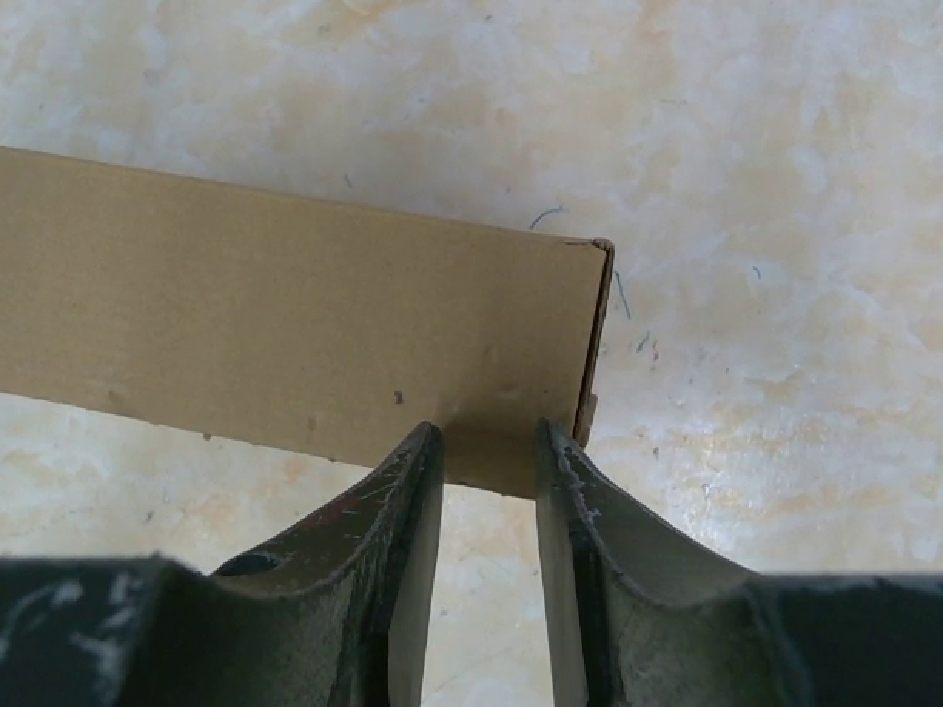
Side of the cardboard at (262, 318) with respect to the end effector: left or right?
Answer:
left
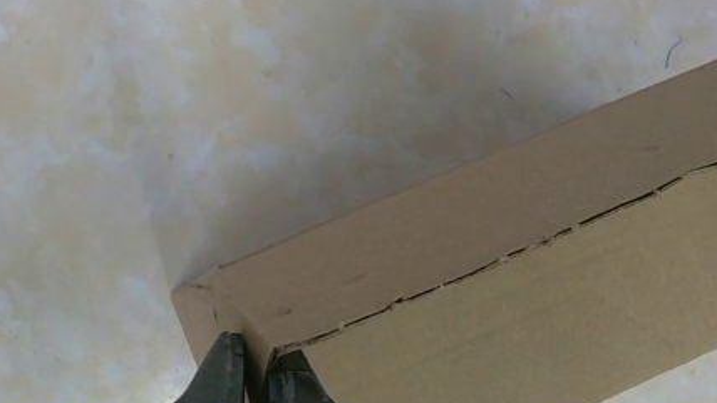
Side of the cardboard at (704, 206) with respect to the end effector: left or right?
Answer:
right
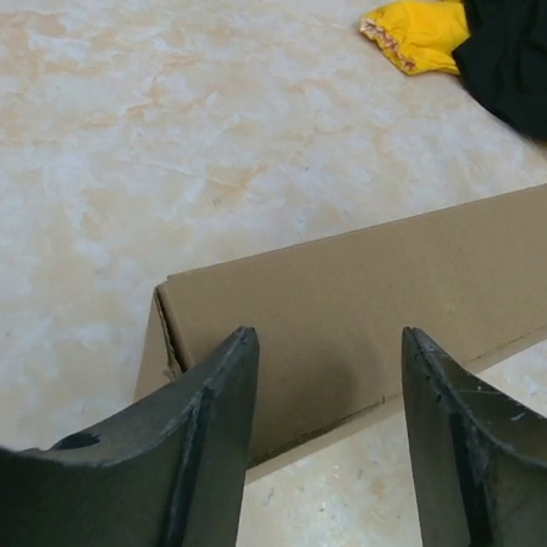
Side of the cardboard at (490, 270) with respect to the end effector: left or right?
Answer:
right
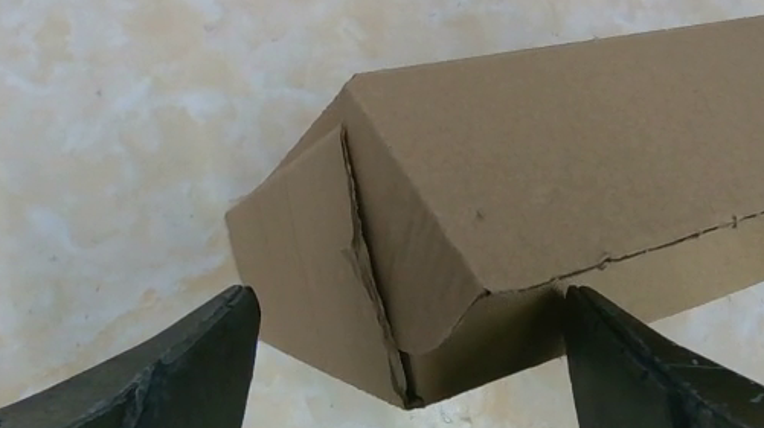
Side of the cardboard at (651, 166) with respect to the end effector: left or right?
Answer:
right
